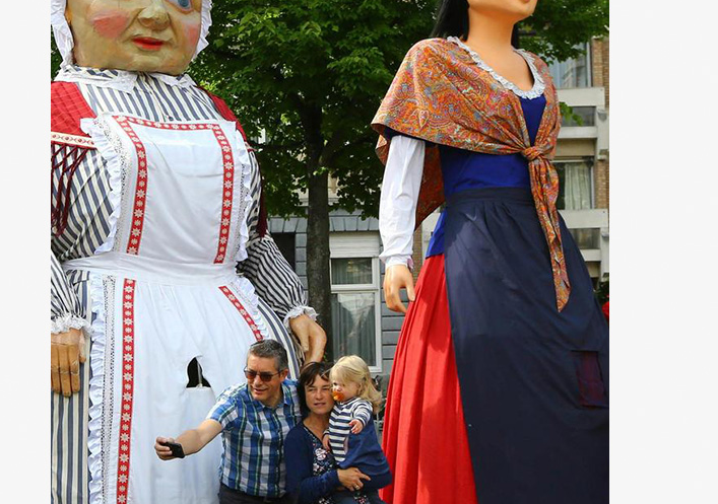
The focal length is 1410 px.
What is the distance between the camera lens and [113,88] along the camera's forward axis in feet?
16.4

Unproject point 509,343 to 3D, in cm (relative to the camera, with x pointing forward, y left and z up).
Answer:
(423, -45, -27)

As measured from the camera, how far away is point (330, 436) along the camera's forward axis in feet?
15.0

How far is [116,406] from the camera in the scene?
4.54m

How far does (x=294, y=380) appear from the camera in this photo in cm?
486

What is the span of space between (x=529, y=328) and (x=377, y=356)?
15367 millimetres

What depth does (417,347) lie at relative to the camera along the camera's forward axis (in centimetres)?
440

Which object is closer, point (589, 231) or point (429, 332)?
point (429, 332)

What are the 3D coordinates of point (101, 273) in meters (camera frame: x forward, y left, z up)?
(4.74, 0.87, -0.07)

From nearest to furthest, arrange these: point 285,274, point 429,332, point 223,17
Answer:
1. point 429,332
2. point 285,274
3. point 223,17

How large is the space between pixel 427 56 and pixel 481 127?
0.97 feet

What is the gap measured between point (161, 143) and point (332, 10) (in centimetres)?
617

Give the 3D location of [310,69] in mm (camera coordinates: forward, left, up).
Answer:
(10915, 379, 1421)

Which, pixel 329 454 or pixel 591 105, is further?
pixel 591 105

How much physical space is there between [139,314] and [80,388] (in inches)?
12.5

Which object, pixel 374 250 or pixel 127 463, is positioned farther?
pixel 374 250

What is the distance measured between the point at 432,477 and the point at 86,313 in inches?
50.2

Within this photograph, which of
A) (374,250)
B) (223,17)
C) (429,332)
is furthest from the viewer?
(374,250)

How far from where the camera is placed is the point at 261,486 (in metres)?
4.58

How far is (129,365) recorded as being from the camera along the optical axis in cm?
459

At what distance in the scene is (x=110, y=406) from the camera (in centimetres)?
453

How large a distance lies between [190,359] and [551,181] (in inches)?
52.5

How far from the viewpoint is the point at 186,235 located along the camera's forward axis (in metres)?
4.84
